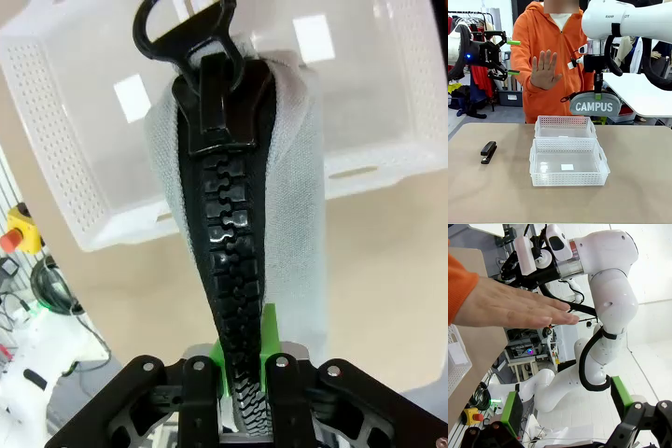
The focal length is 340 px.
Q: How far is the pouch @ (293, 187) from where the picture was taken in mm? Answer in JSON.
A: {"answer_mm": 132}
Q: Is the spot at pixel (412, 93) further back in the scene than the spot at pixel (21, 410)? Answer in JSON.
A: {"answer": false}
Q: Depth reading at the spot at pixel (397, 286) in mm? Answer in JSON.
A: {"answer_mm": 438}
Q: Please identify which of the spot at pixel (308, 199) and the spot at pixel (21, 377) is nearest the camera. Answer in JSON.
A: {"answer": "spot at pixel (308, 199)"}
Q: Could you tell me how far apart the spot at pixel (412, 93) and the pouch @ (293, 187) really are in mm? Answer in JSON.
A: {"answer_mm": 286}
